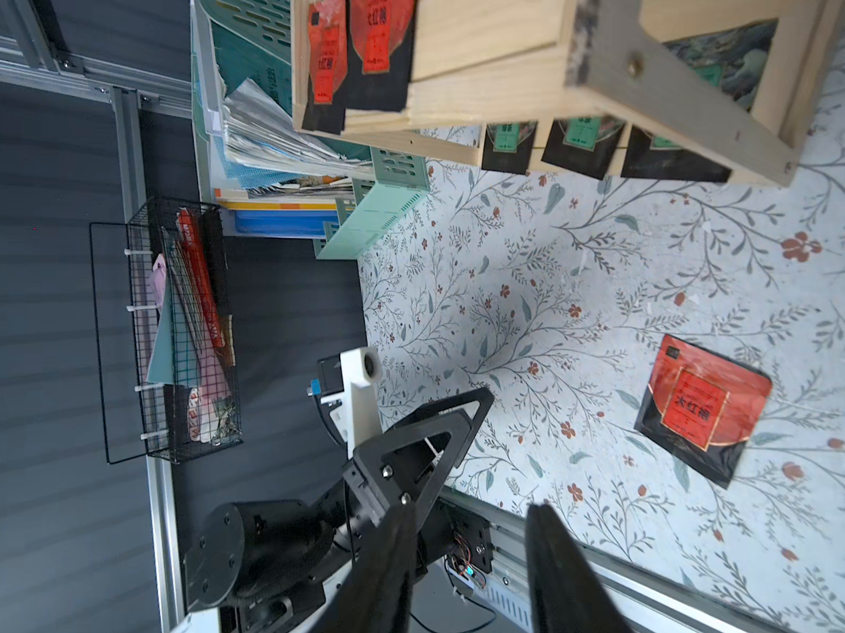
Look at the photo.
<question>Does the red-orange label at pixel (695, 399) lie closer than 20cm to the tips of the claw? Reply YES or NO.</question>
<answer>NO</answer>
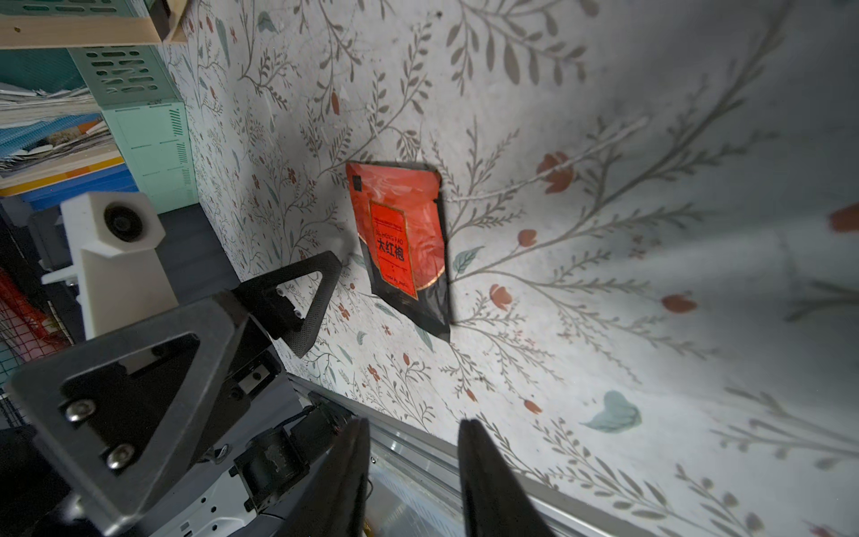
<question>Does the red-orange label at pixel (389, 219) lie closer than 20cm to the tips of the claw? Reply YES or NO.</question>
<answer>YES</answer>
